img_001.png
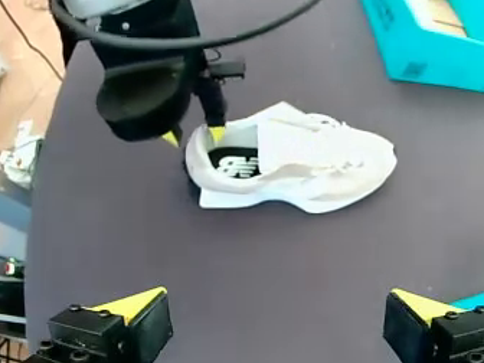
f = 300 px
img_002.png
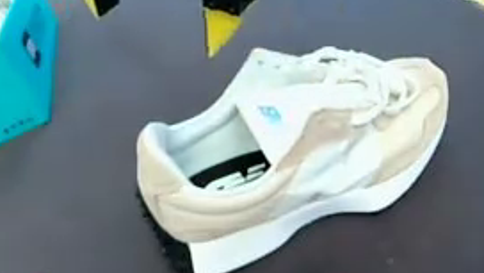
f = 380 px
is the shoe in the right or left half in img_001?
Right.
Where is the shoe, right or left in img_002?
Right.
